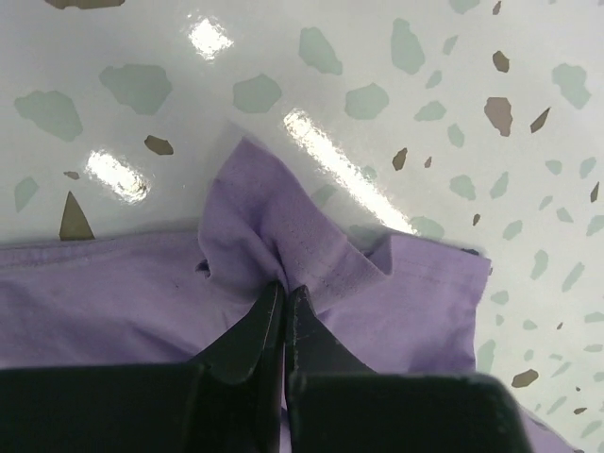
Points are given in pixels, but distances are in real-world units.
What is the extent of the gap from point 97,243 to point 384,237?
0.13 m

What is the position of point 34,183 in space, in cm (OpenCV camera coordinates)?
(-10.6, -1.8, 14.1)

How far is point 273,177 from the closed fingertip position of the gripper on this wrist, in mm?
46

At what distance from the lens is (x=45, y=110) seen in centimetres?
13.3

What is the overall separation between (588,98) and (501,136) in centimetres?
4.5

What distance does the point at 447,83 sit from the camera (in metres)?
0.16

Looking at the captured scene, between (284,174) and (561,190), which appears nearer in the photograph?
(284,174)

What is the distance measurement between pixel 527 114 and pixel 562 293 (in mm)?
112

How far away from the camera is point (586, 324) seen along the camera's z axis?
0.749 ft

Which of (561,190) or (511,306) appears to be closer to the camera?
(561,190)

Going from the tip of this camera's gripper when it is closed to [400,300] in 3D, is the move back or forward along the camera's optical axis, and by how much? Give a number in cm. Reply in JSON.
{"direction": "forward", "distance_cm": 4.5}

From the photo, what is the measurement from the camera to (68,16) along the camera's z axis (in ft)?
0.41

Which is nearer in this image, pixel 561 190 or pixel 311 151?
pixel 311 151

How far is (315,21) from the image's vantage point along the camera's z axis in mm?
138

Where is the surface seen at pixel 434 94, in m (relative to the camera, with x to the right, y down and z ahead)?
(0.054, -0.058, 0.157)

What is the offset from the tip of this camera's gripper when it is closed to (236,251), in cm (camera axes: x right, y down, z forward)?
(-2.1, -1.6, 0.0)

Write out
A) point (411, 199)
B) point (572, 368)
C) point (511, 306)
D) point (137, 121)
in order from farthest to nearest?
point (572, 368), point (511, 306), point (411, 199), point (137, 121)

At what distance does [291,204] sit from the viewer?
0.484 feet

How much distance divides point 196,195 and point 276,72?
60 mm

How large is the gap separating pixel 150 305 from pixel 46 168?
0.07m

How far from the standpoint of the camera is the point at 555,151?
178 millimetres

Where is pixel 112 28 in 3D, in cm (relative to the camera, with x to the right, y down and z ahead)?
(-6.9, -7.0, 12.8)

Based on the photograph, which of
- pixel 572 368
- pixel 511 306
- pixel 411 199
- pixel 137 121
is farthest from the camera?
pixel 572 368

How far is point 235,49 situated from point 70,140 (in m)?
0.07

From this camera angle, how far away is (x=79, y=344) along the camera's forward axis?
0.546 ft

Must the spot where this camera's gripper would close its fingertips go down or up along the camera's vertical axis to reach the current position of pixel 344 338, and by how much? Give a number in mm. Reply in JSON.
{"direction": "down", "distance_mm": 33}

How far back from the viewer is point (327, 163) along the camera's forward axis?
0.523 feet
